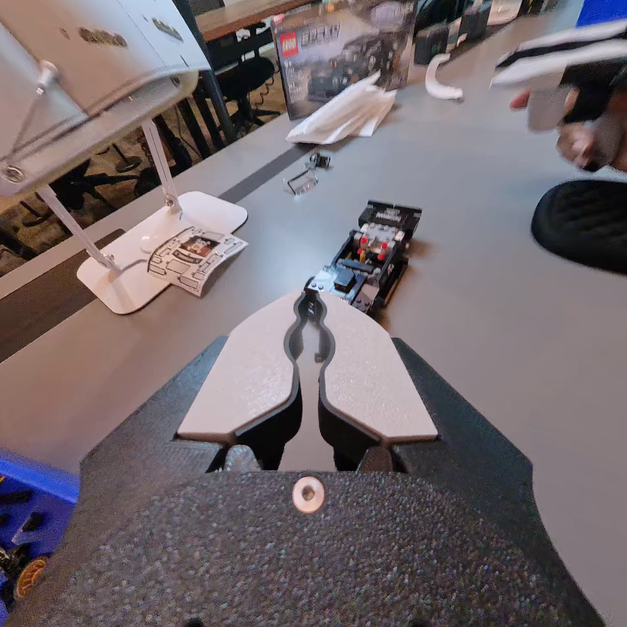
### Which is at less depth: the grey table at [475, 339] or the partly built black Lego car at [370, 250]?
The grey table is closer.

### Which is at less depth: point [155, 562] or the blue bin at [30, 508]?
Point [155, 562] is closer.

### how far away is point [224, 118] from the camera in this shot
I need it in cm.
About 55.2 centimetres.

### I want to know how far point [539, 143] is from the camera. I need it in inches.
Depth: 14.9 inches.

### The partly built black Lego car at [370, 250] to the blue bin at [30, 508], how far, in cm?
~37.2 centimetres

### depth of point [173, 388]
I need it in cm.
Close to 7.4 centimetres.

